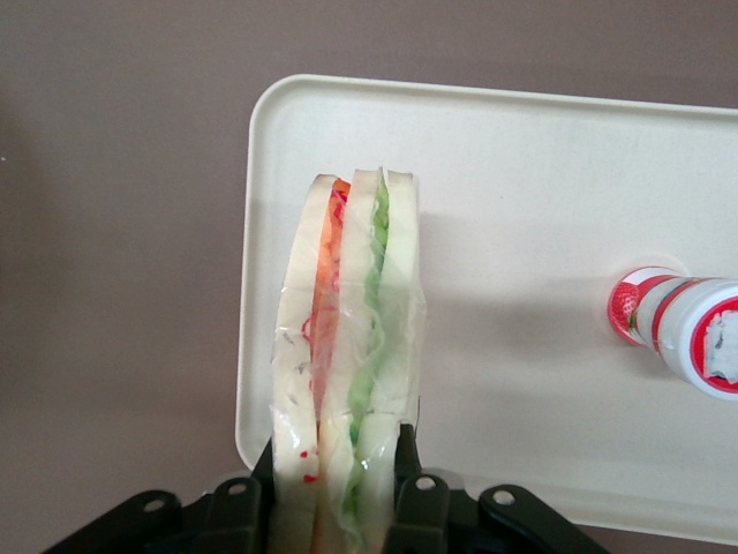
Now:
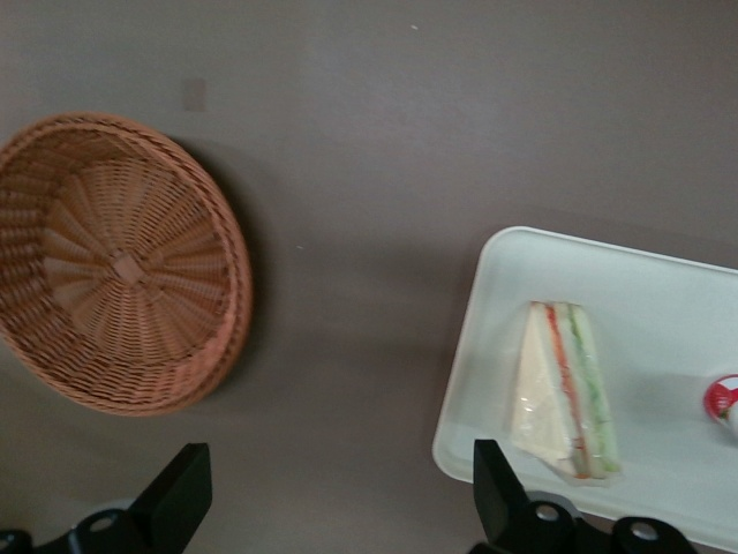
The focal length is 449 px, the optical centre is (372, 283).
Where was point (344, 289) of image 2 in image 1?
[77, 215]
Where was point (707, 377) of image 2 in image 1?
[608, 277]
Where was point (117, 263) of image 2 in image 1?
out of view
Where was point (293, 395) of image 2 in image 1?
[34, 390]
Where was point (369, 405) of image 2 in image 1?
[144, 390]
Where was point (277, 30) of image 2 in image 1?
out of view
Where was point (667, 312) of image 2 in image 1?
[533, 184]
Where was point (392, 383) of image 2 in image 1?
[169, 351]
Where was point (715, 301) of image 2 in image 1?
[597, 159]
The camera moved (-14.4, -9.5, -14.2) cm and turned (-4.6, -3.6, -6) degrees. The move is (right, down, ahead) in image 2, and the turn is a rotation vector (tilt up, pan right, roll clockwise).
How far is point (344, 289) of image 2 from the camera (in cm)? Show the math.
In image 1: (77, 215)
Lens distortion: small
Corrected for the turn = (77, 215) rotated by (4.6, 3.6, 6) degrees = (121, 152)
Shift in x = 121 - 344 = -223 px
Pixels from centre = 121 - 372 = -251 px
Depth = (focal length * move right - pixels from centre * move ahead) / shift = (449 * (-14.4) - (-251) * (-14.2)) / (-223) = (-6465.6 - 3564.2) / (-223) = -10029.8 / (-223) = 45.0 cm
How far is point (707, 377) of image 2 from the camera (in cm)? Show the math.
In image 1: (608, 277)
Lens distortion: small
Corrected for the turn = (608, 277) rotated by (4.6, 3.6, 6) degrees = (647, 267)
Shift in y = 267 - 377 = -110 px
Pixels from centre = 267 - 283 = -16 px
Depth = (focal length * move down - pixels from centre * move ahead) / shift = (449 * (-9.5) - (-16) * (-14.2)) / (-110) = (-4265.5 - 227.2) / (-110) = -4492.7 / (-110) = 40.8 cm
